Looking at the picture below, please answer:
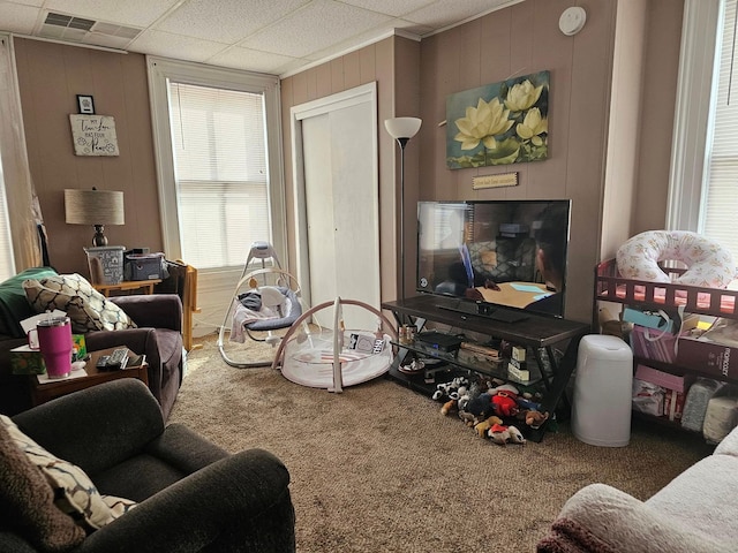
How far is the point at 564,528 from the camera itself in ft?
2.64

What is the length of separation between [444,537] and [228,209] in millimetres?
3562

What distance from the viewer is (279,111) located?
4.65 m

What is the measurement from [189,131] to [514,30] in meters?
2.79

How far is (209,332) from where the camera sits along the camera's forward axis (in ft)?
14.6

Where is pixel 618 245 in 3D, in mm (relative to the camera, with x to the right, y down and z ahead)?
(1420, -174, 2725)

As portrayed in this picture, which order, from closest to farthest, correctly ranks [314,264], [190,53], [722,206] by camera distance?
[722,206] → [190,53] → [314,264]

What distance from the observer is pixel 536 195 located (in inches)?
115

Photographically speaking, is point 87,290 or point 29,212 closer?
point 87,290

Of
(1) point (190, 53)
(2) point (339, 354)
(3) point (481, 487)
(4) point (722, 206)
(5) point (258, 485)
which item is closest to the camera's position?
(5) point (258, 485)

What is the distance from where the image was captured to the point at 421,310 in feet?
9.94

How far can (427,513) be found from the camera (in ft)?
6.12

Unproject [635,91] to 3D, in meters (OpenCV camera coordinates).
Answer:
(1.46, -1.01, 2.62)

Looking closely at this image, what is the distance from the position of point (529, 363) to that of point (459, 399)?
44cm

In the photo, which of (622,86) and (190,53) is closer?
(622,86)

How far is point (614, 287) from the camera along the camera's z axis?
2.46 m

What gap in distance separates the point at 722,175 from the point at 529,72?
1180 mm

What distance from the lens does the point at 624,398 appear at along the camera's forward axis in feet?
7.50

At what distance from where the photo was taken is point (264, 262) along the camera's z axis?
453 centimetres

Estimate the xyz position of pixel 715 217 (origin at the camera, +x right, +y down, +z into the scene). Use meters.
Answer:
(1.81, -0.31, 2.50)

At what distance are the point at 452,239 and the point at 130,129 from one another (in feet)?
9.12

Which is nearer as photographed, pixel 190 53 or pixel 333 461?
pixel 333 461

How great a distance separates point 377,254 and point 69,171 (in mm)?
2427
